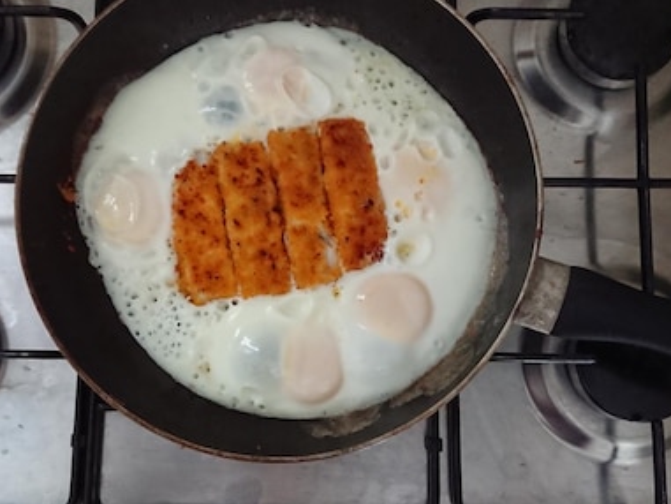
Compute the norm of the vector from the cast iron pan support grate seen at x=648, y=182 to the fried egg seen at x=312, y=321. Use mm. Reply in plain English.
As the crow flies, the cast iron pan support grate seen at x=648, y=182 to the fried egg seen at x=312, y=321 is 214 mm.

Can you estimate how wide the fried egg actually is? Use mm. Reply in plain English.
The span of the fried egg from edge to edge is 234 mm.

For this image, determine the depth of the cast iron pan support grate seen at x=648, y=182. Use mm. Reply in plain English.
As far as I can tell, the cast iron pan support grate seen at x=648, y=182 is 732 mm from the camera.

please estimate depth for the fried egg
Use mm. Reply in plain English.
From where the picture was taken, the fried egg is about 741 mm away.

